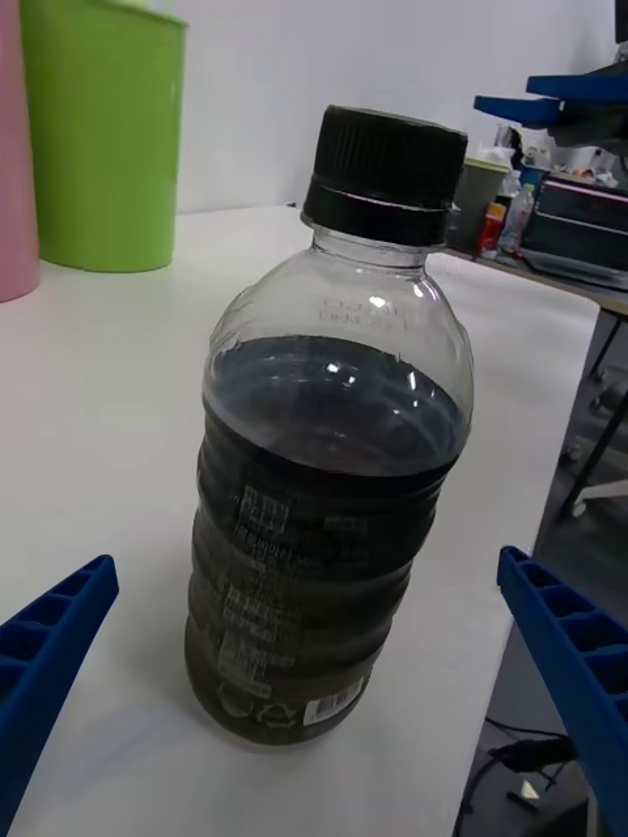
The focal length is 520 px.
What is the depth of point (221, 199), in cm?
83.0
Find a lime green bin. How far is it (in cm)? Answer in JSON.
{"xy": [104, 100], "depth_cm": 43.3}
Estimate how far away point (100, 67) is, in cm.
41.9
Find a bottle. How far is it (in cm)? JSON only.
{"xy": [334, 413], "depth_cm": 10.7}
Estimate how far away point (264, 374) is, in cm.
11.1
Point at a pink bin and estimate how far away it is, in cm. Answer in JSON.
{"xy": [18, 228], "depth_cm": 40.8}
